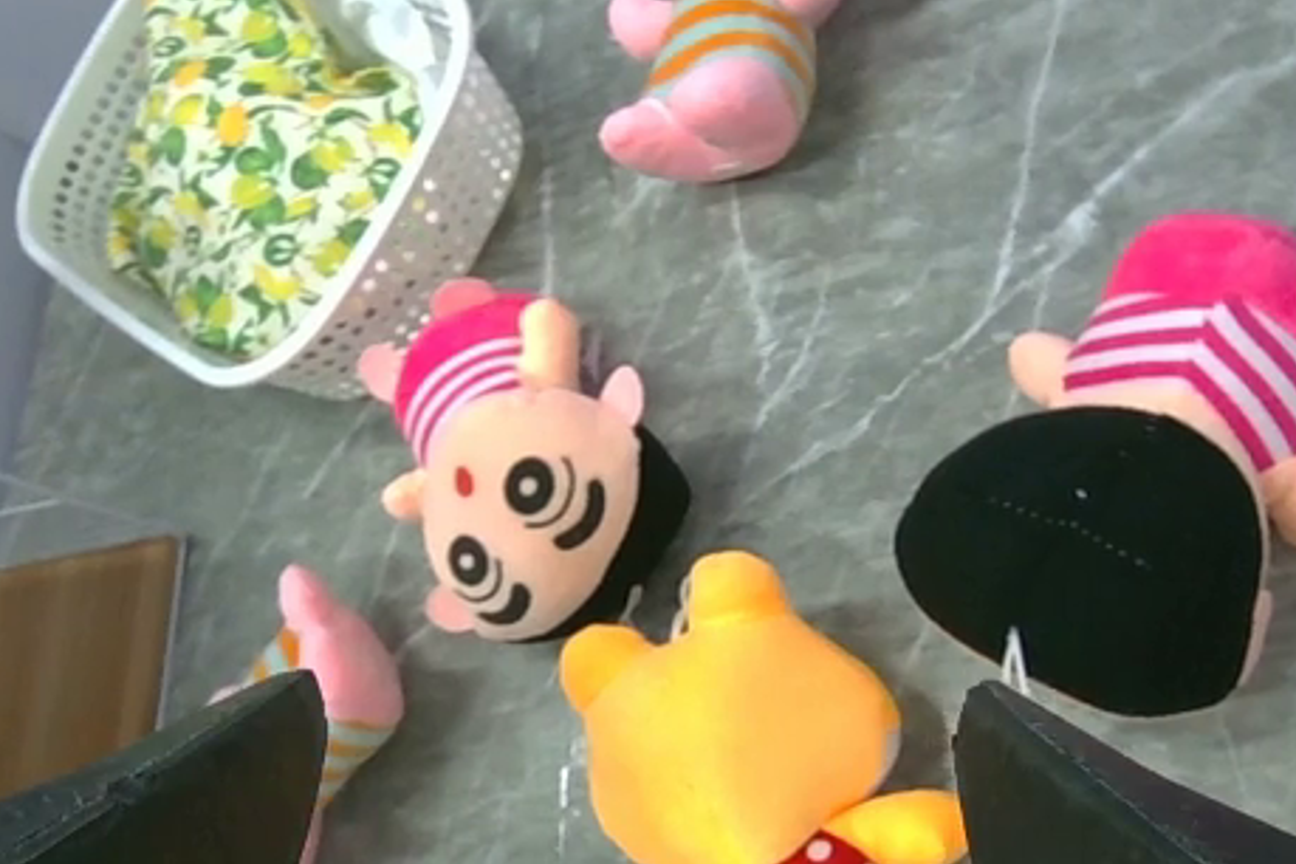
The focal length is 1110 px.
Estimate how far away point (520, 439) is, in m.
0.44
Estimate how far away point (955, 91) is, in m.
0.49
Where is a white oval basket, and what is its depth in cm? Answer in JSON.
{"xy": [427, 235], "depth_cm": 55.8}
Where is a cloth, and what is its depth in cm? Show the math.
Pixel: (269, 145)
Opposite edges: (150, 287), (310, 7)
Apparent size = sqrt((310 - 150)^2 + (287 - 7)^2) = 322 px
Actual size ≈ 18.9 cm
Depth = focal length * actual size / apparent size = 1110 * 18.9 / 322 = 65.2 cm
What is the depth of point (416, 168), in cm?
52.4
